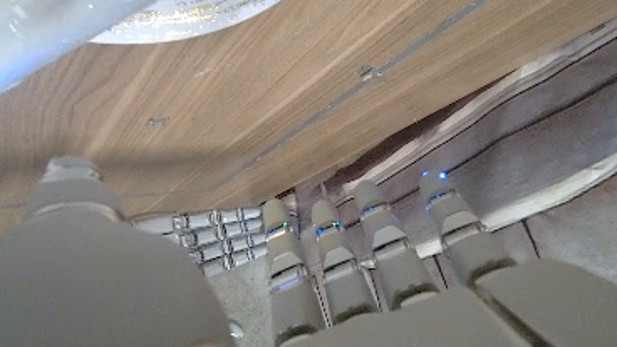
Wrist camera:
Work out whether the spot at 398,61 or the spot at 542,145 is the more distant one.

The spot at 542,145

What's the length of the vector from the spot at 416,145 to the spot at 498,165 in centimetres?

Approx. 15.8cm

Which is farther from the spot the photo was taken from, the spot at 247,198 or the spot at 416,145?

The spot at 247,198

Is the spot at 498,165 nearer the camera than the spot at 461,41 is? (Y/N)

N

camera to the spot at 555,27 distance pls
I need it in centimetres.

Approx. 49.1cm

